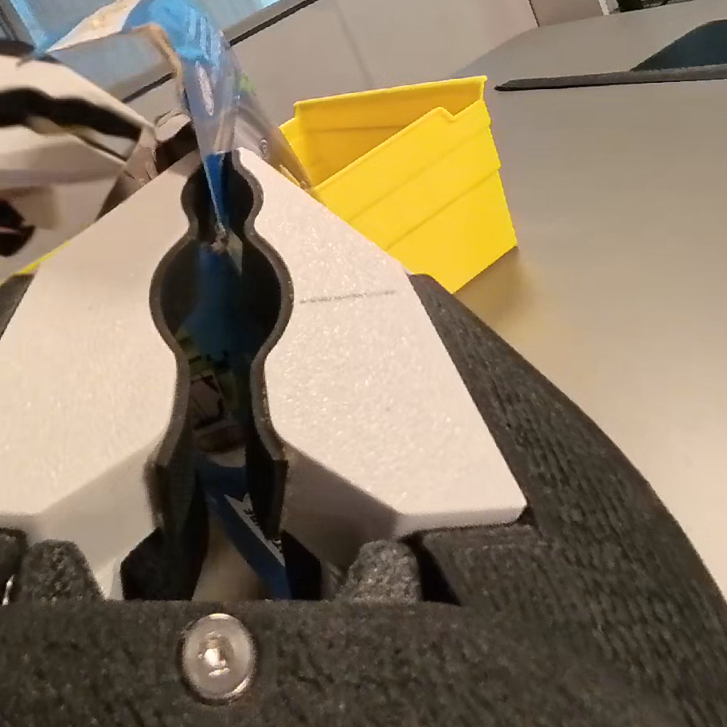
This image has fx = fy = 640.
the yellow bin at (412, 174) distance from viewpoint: 32.8 cm
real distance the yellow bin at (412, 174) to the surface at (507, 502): 27.7 cm
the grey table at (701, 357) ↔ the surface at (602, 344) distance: 3.6 cm
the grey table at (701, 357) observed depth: 28.4 cm
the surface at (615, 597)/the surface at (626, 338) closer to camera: The surface at (615, 597)
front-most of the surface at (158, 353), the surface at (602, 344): The surface at (158, 353)
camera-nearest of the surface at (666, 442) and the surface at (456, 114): The surface at (666, 442)
